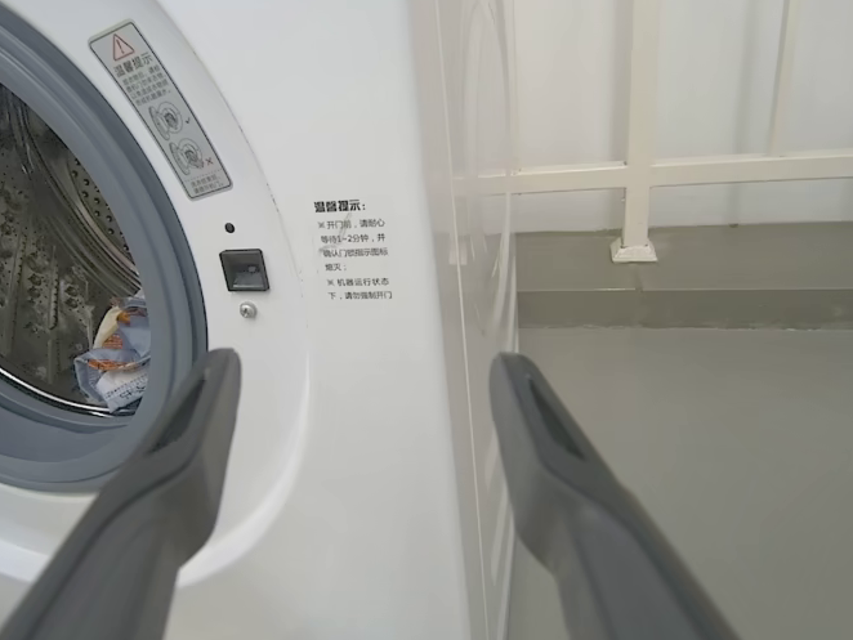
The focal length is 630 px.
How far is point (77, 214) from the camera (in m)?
0.72
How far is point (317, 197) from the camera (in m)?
0.26
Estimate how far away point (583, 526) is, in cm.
6.9
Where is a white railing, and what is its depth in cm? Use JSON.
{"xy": [647, 171], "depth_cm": 96.2}
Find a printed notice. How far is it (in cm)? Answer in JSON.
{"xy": [120, 45], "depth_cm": 27.0}
